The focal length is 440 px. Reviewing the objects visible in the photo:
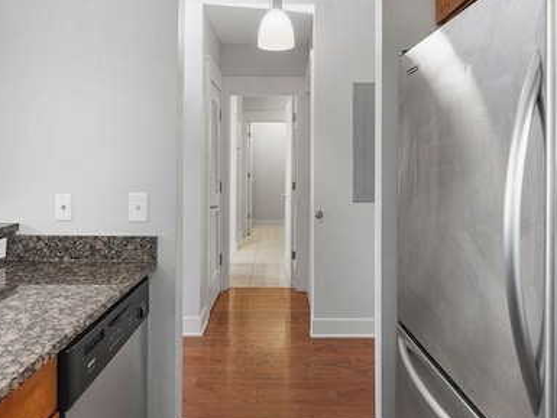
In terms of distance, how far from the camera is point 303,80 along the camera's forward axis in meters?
4.45

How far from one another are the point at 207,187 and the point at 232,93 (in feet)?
4.47

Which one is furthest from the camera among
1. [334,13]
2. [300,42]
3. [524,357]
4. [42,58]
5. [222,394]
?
[300,42]

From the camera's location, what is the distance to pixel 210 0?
329 centimetres

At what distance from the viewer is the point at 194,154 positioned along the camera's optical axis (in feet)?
11.0

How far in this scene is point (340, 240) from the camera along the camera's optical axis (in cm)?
343

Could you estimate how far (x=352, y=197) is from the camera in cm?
343

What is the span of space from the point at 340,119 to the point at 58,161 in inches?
86.0

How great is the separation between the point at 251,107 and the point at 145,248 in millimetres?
6501

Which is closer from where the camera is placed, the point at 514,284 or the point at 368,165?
the point at 514,284

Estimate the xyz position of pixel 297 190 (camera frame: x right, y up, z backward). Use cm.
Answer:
(20, 21, -456)

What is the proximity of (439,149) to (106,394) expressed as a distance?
1234 millimetres

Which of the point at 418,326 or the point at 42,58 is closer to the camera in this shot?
the point at 418,326

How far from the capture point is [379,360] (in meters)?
1.88

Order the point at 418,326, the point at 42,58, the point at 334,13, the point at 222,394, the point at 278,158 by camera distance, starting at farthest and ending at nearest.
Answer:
the point at 278,158 > the point at 334,13 > the point at 222,394 > the point at 42,58 > the point at 418,326

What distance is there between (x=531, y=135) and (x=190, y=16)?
3.04m

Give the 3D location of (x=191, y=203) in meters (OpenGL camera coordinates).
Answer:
(-0.67, 0.05, -3.38)

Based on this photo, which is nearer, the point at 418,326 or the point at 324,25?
the point at 418,326

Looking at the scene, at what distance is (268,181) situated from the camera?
35.3ft

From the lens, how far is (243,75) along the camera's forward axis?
4472 millimetres

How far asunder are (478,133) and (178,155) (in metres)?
1.22

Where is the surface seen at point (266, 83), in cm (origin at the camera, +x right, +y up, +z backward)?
(-12, 132, -447)

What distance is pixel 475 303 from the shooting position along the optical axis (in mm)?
1056
